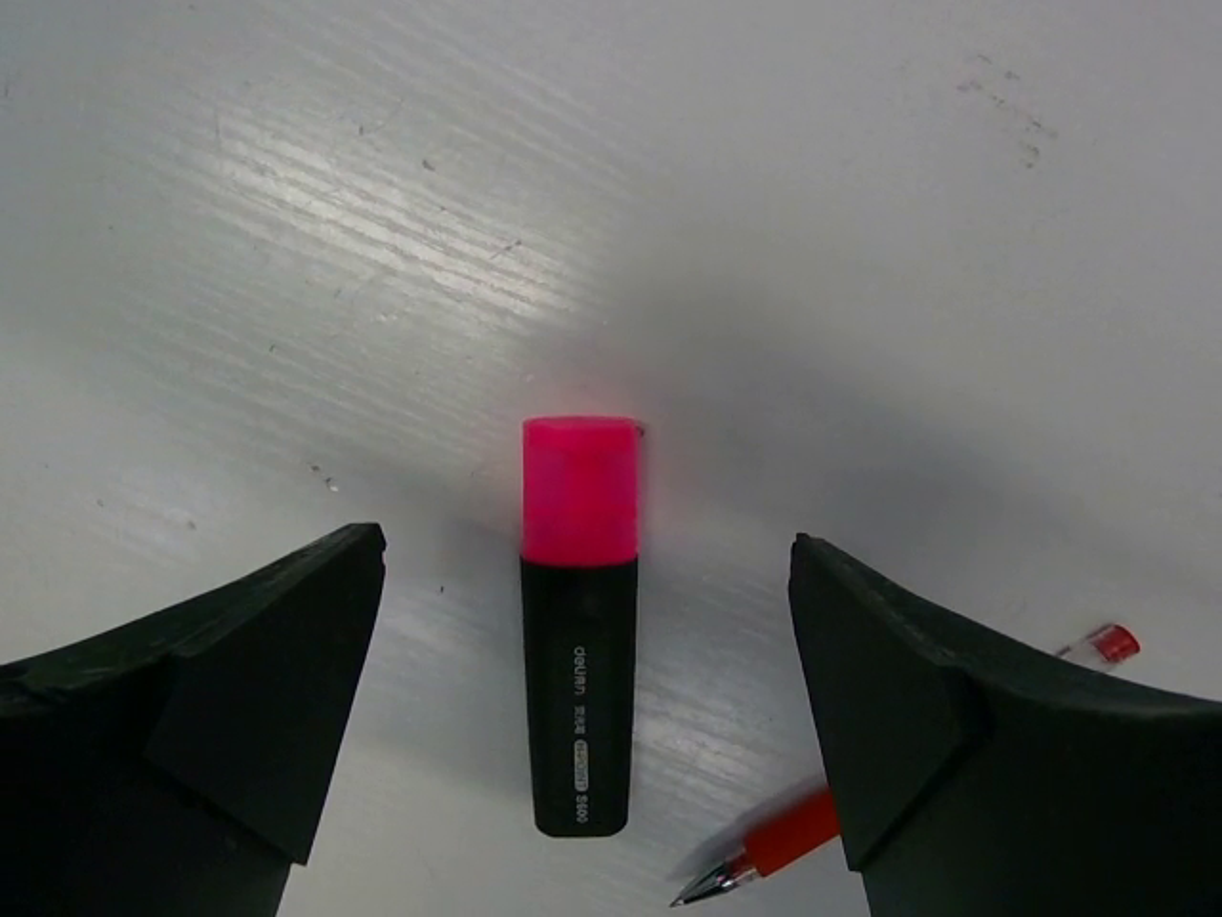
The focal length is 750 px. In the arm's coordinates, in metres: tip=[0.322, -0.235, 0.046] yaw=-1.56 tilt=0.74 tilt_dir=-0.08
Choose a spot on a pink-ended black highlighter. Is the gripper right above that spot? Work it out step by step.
Pink-ended black highlighter: pixel (579, 459)
Going straight down, the gripper lands at: (577, 527)
Error right in the image ≈ 0.001 m
Error up in the image ≈ 0.015 m
Image right, in the arm's axes = (cos(yaw), sin(yaw)) = (cos(-1.56), sin(-1.56)) = (0.011, -1.000)
Image up, in the arm's axes = (-sin(yaw), cos(yaw)) = (1.000, 0.011)
Move = error right × image right + error up × image up = 0.001 × (0.011, -1.000) + 0.015 × (1.000, 0.011) = (0.015, -0.001) m
New position = tip + move = (0.322, -0.235) + (0.015, -0.001) = (0.337, -0.236) m
Length of the move = √(0.015² + (-0.001)²) = 0.015 m
Lined up (within 0.02 m)? 0.015 < 0.02, so yes
